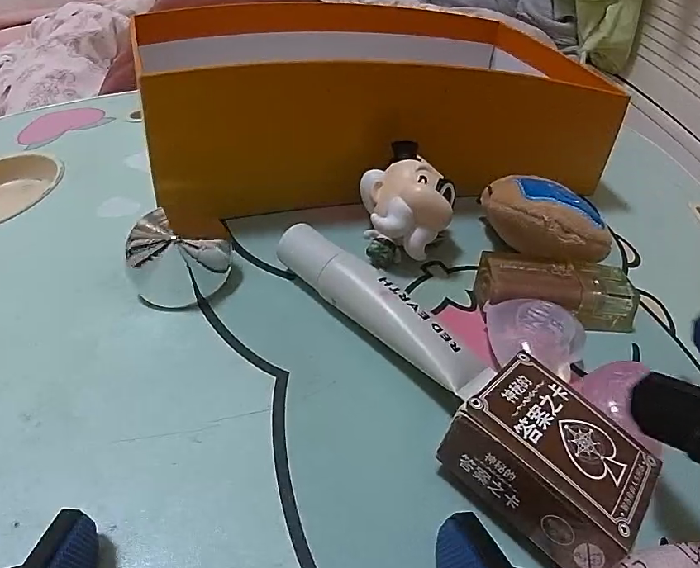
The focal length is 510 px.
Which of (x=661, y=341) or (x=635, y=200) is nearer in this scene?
(x=661, y=341)

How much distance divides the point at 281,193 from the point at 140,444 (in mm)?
117

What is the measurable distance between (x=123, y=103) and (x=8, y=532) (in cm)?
28.4

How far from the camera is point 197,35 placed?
0.255m

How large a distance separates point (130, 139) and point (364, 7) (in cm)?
16.0

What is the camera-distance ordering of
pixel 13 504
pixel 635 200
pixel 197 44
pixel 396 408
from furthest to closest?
pixel 635 200
pixel 197 44
pixel 396 408
pixel 13 504

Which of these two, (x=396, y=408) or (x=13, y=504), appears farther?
(x=396, y=408)

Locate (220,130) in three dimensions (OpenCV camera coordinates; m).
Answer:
(-0.044, -0.057, 0.175)

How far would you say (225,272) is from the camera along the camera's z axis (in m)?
0.169

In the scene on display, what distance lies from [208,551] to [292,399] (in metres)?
0.051

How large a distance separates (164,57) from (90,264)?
0.476 ft

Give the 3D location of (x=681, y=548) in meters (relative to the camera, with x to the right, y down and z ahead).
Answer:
(0.102, 0.068, 0.111)

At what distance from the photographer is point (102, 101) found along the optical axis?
306 millimetres

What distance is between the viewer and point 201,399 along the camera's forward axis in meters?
0.138

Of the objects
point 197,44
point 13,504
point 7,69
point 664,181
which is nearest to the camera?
point 13,504

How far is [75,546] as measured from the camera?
8.4 centimetres

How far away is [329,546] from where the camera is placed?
0.362 ft

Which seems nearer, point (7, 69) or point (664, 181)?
point (664, 181)

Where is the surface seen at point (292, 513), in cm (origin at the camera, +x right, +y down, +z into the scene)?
(-1.3, 5.6, 11.6)

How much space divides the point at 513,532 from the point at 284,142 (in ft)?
0.502

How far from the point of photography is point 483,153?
0.743ft

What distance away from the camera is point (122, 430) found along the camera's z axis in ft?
0.413

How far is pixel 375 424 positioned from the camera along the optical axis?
0.457 feet
